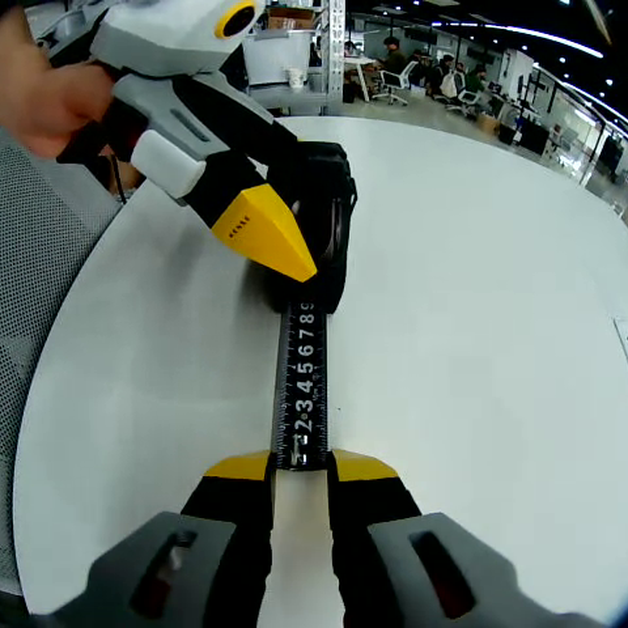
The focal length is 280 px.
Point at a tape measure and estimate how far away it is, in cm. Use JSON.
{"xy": [301, 412], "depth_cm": 12.2}
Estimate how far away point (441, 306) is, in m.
0.17
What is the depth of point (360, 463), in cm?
8.9
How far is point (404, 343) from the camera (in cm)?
15.6
